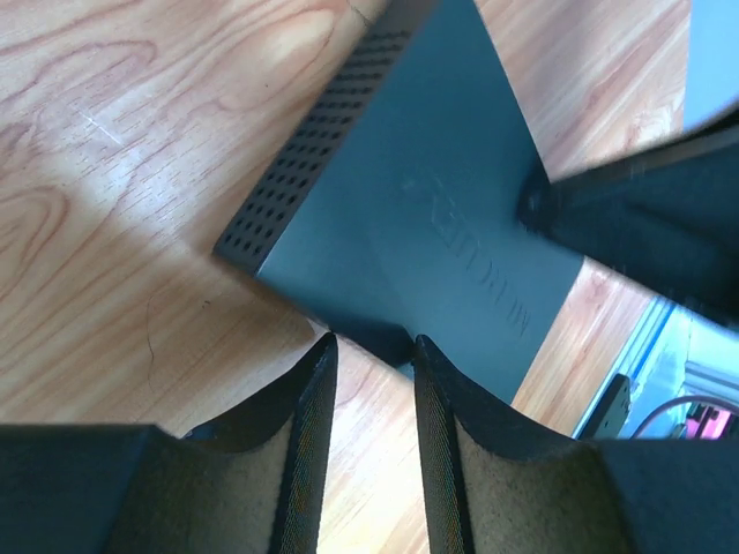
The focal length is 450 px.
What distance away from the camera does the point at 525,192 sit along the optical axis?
0.551 feet

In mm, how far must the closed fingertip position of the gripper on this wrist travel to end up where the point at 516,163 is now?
82

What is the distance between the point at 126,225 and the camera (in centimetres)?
10.3

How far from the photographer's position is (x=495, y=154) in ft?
0.497

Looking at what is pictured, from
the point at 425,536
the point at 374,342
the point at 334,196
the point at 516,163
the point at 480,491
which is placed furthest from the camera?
the point at 425,536

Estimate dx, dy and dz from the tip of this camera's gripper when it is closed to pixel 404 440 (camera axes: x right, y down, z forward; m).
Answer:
(0.014, 0.053, 0.058)

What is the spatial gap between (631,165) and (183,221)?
14.0 centimetres

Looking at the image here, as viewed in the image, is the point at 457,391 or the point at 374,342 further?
the point at 374,342

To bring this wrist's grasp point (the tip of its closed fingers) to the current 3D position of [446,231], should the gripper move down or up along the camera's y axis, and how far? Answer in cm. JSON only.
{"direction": "up", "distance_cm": 3.6}

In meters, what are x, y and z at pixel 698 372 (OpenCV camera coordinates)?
(0.443, 0.127, 0.615)

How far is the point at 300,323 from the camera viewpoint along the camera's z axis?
0.146 meters

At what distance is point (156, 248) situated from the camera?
10.9 cm

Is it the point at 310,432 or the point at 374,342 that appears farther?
the point at 374,342

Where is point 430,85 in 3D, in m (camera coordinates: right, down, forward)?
(0.014, -0.053, 0.123)

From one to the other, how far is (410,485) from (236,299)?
145mm

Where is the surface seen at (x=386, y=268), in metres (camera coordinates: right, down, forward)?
(0.003, -0.003, 0.130)

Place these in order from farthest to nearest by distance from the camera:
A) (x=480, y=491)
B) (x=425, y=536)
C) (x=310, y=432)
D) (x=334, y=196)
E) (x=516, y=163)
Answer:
(x=425, y=536)
(x=516, y=163)
(x=334, y=196)
(x=310, y=432)
(x=480, y=491)

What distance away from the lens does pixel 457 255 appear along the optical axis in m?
0.151

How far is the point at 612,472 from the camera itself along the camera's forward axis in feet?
0.103

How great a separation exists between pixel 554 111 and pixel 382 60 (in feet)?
0.445

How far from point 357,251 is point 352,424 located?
8.6cm

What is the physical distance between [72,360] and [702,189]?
0.184 metres

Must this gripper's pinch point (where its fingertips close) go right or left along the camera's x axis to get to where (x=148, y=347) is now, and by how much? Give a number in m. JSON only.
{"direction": "left", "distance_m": 0.057}

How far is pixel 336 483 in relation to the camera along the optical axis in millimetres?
181

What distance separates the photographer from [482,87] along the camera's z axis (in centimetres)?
13.8

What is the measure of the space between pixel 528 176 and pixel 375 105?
80 millimetres

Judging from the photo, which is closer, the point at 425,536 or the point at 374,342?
the point at 374,342
